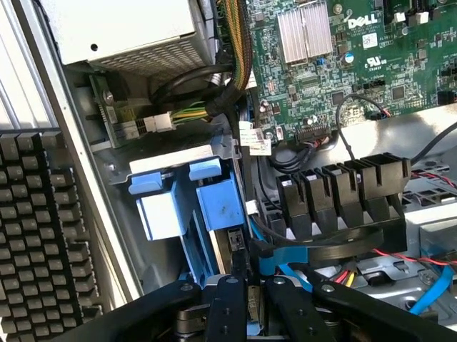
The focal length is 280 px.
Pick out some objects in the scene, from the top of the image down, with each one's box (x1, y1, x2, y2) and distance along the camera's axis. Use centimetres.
green circuit board: [248, 0, 457, 142], 26.3 cm
silver heatsink: [278, 0, 333, 63], 25.1 cm
black keyboard: [0, 132, 103, 342], 31.2 cm

